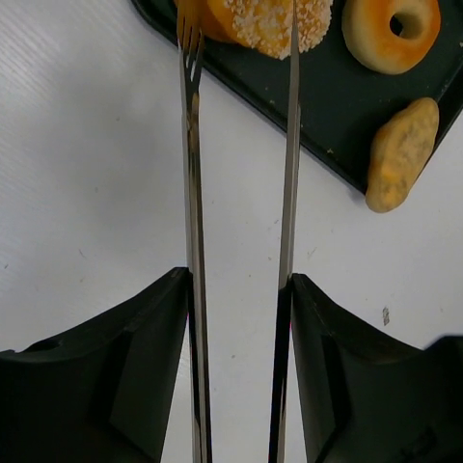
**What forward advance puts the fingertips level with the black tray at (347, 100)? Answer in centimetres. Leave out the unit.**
25.5

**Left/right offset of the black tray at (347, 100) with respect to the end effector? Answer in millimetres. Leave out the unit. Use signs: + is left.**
-97

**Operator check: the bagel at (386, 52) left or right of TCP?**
right

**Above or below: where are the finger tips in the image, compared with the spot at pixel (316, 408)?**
above

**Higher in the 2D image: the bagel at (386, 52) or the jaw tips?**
the bagel at (386, 52)

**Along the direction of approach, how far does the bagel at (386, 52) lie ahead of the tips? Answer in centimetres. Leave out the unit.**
25.3

